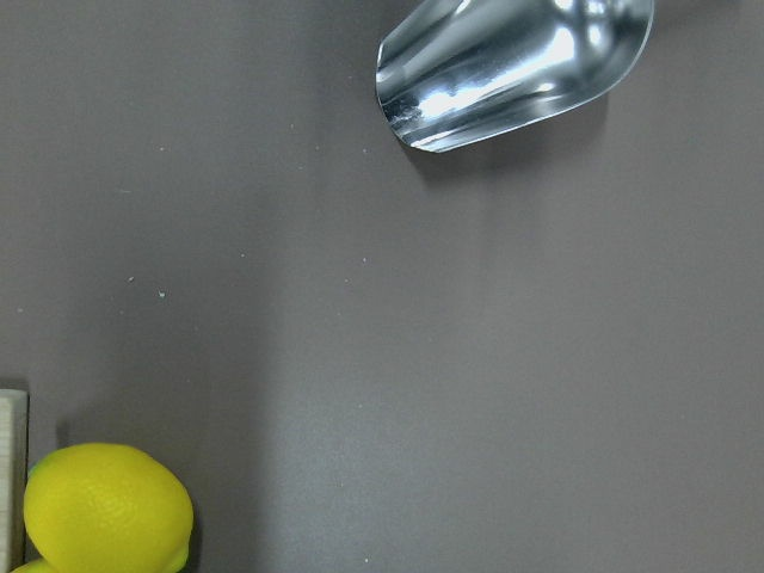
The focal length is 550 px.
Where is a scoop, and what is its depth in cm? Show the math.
Location: (473, 71)
Opposite edges: (376, 75), (624, 75)
Size in pixels = 624 - 376 = 248 px
Real size ≈ 13.3 cm
Depth = focal length * real size / size in pixels = 550 * 13.3 / 248 = 29.5 cm
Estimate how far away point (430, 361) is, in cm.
33.2
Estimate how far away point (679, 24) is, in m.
0.331
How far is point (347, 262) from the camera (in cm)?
32.6
